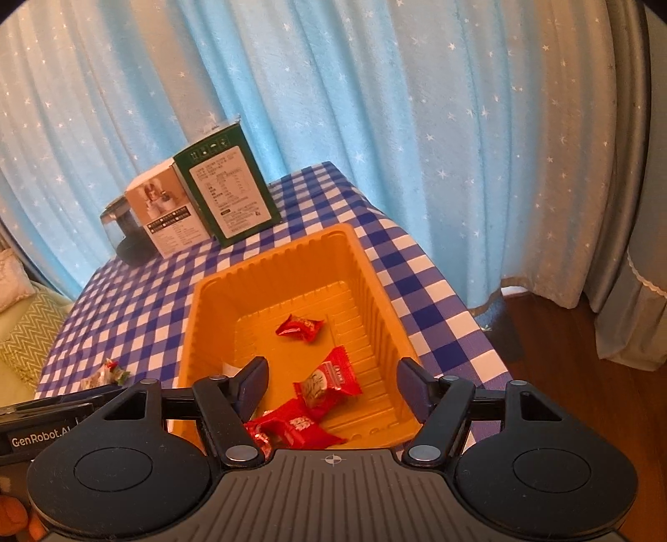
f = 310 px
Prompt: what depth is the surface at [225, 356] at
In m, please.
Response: 0.350

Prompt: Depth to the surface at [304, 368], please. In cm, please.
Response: 32.6

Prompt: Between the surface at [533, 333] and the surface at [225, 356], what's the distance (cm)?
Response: 116.7

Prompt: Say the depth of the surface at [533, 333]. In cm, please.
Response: 105.1

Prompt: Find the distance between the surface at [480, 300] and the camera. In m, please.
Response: 1.112

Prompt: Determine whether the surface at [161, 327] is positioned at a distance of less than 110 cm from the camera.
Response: Yes.

